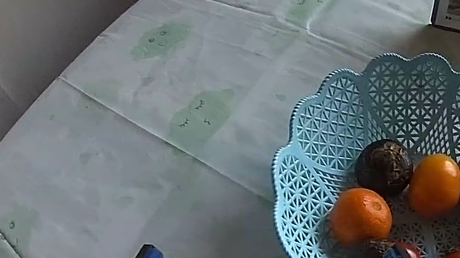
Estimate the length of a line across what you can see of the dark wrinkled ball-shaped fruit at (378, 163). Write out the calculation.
Actual size ≈ 4.0 cm
Edges: (359, 154), (410, 178)
Size in the image = √((410 - 359)² + (178 - 154)²) = 56 px
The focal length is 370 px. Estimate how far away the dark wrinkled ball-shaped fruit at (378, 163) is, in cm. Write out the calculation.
Distance = focal length · actual size / size in the image = 370 · 4.0 / 56 = 26.4 cm
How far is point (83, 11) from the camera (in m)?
0.619
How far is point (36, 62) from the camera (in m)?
0.575
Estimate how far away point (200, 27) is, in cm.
37.0
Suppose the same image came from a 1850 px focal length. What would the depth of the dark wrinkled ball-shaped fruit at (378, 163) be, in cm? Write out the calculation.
Distance = focal length · actual size / size in the image = 1850 · 4.0 / 56 = 132.1 cm
